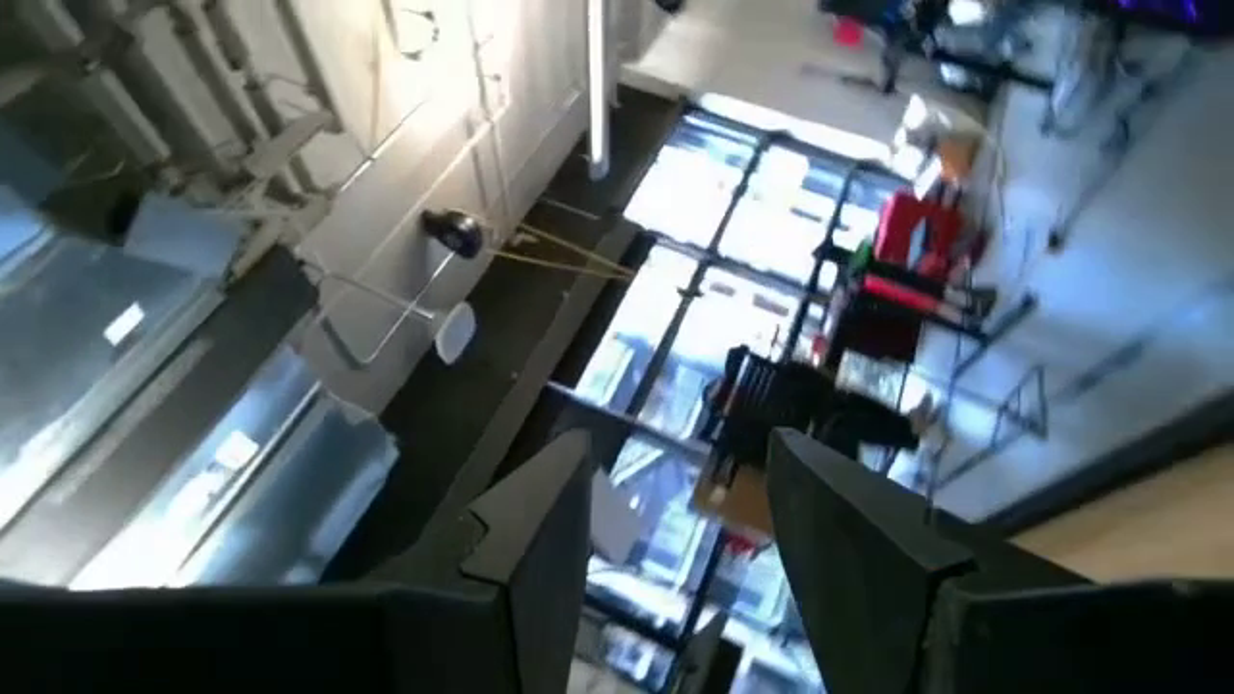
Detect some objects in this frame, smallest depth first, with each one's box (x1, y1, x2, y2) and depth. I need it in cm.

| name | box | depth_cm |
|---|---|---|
| metal pipe | [15, 0, 172, 166] | 211.2 |
| black office chair | [704, 345, 835, 467] | 257.8 |
| metal pipe | [274, 0, 343, 133] | 269.1 |
| glass window | [588, 436, 719, 630] | 380.1 |
| black spotlight | [420, 210, 484, 260] | 403.3 |
| red object | [848, 191, 964, 362] | 419.2 |
| glass window | [577, 247, 696, 411] | 458.1 |
| metal pipe | [586, 0, 609, 181] | 499.4 |
| glass window | [719, 147, 887, 291] | 503.5 |
| glass window | [625, 116, 756, 247] | 518.6 |

